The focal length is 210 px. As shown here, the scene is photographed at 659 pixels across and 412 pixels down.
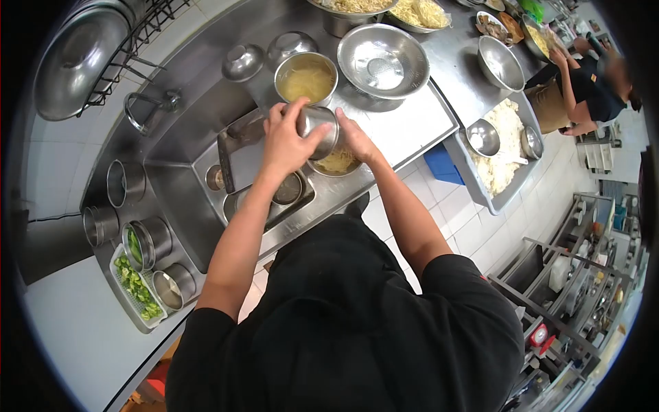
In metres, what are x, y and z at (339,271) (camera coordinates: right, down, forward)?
(0.010, 0.108, 0.305)

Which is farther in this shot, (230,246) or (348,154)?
(348,154)

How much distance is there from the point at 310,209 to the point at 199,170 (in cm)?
71.0

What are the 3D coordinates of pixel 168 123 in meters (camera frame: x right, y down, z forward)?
(-0.598, -0.274, 0.556)

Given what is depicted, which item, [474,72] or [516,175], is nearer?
[474,72]

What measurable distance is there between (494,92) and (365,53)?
553 mm

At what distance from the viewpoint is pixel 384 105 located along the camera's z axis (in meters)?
0.58

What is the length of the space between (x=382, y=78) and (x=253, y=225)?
21.22 inches

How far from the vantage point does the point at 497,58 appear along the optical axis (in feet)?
1.59

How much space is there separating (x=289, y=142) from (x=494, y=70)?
0.85m

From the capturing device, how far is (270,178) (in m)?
0.34

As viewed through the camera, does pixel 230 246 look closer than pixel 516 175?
Yes

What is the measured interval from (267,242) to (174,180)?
71.2 cm

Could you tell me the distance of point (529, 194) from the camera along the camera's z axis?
4.737 feet

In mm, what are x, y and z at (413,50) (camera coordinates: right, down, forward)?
(245, -451, 488)

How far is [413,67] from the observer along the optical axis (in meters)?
0.52

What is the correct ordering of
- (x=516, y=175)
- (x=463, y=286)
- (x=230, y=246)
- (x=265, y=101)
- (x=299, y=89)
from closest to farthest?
(x=463, y=286) → (x=230, y=246) → (x=299, y=89) → (x=265, y=101) → (x=516, y=175)

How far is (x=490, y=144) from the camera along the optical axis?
65.0cm

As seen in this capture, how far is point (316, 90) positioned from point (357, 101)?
13.7cm

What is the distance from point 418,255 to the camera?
378 mm

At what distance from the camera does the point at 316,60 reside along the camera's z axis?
47.2 centimetres

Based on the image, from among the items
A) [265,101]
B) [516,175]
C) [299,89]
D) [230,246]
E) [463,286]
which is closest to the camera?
[463,286]

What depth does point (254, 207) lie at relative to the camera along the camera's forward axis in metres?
0.34
